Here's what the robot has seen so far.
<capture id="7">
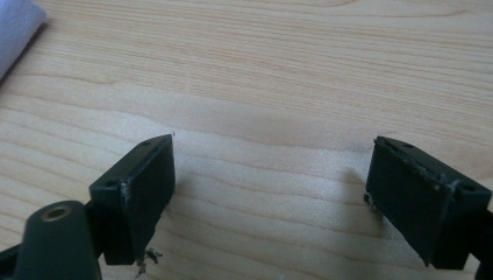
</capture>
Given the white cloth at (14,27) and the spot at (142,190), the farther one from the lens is the white cloth at (14,27).
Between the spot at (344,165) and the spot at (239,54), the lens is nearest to the spot at (344,165).
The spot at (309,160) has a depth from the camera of 10.7cm.
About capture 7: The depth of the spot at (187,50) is 13.7cm.
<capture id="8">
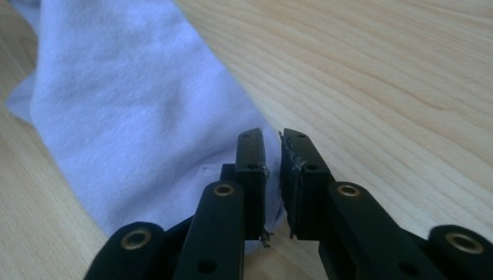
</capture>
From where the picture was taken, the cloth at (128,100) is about 12.7cm away.
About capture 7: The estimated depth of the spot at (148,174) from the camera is 7.3cm.
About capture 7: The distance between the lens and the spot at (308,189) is 10.1cm.
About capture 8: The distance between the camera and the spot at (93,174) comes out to 10.7cm.
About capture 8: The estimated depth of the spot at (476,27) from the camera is 16.3cm.
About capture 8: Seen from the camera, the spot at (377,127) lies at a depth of 13.6cm.
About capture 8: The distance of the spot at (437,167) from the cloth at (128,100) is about 15.8cm.
